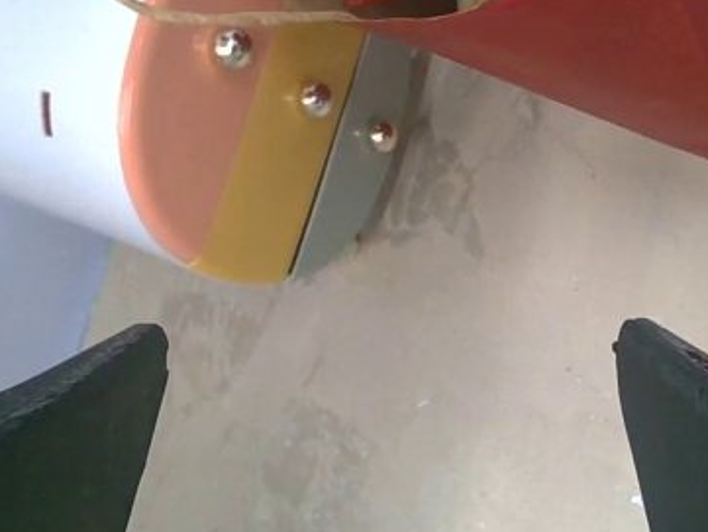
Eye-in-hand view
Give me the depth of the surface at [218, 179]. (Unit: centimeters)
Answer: Roughly 41 centimeters.
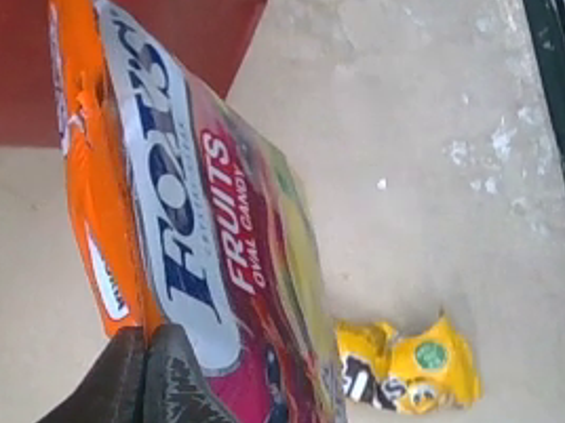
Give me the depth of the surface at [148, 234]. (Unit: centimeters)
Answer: Roughly 16 centimeters.
